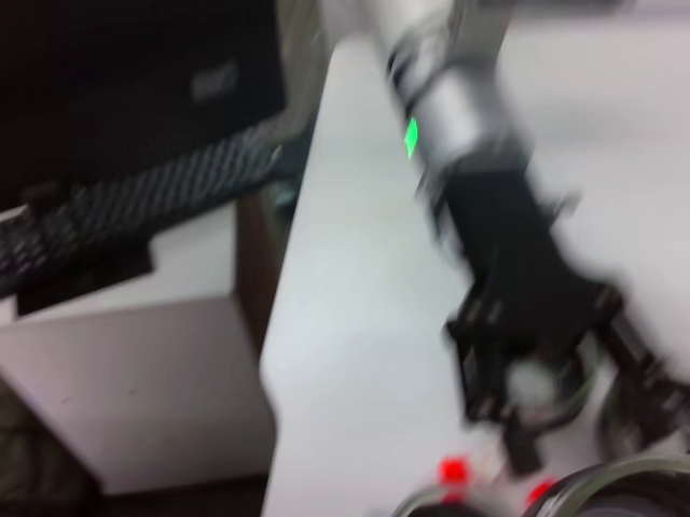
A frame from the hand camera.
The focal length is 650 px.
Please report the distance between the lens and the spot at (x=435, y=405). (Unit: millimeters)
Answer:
I'd say 421 millimeters.
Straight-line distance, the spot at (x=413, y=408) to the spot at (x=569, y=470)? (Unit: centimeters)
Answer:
About 9.9 centimeters apart.
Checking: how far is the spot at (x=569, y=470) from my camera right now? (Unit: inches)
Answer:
Roughly 15.2 inches from the viewpoint.
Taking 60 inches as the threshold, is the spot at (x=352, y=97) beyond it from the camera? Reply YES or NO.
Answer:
NO
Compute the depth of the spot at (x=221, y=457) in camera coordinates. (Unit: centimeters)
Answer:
Estimated at 108.4 centimeters.
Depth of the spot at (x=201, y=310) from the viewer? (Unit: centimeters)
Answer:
Somewhere near 77.0 centimeters.
